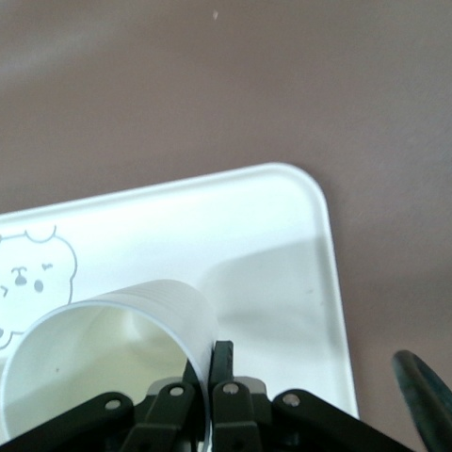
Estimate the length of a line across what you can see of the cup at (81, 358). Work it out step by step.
Physical span ≈ 7.4 cm
Edges: (7, 361), (210, 355)
Apparent span = √((210 - 7)² + (361 - 355)²) = 203 px
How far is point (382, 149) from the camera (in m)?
0.228
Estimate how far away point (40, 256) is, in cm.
27.8
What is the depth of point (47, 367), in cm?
14.7
